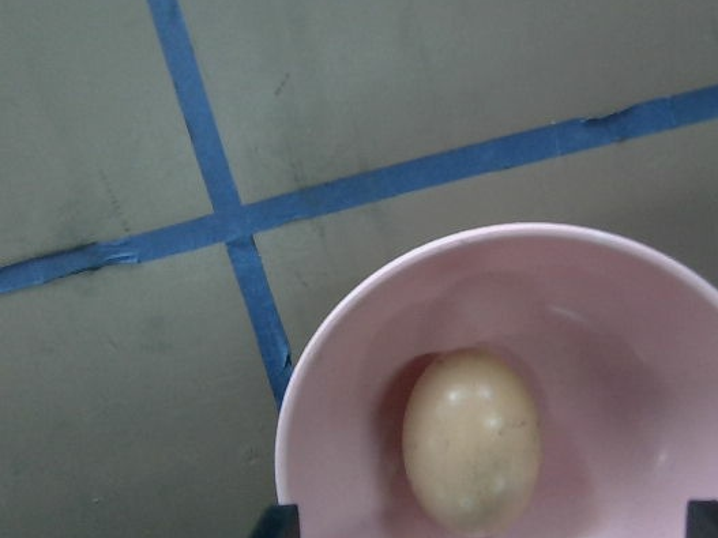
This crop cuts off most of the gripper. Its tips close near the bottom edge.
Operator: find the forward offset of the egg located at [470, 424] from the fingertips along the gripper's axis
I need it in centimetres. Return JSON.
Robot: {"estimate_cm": 2.6}
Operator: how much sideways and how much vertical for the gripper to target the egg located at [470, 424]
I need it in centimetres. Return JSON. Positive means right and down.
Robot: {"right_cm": -0.3, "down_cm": -1.6}
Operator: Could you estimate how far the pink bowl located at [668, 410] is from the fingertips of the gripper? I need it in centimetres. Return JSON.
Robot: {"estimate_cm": 6.9}
